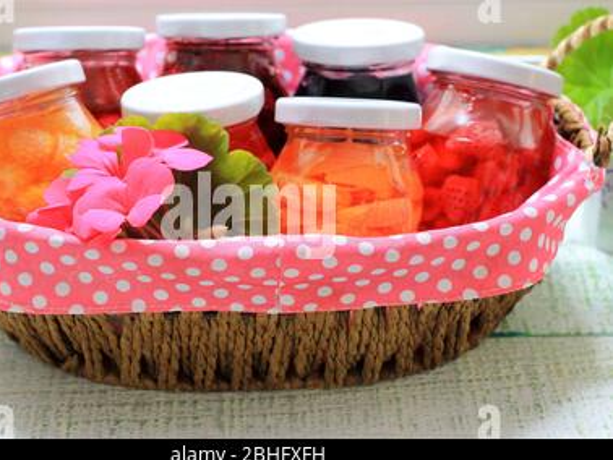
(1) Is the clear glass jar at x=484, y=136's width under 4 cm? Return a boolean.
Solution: False
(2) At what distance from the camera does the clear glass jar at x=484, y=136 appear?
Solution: 72.4 cm
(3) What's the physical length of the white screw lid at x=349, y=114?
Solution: 6.7 cm
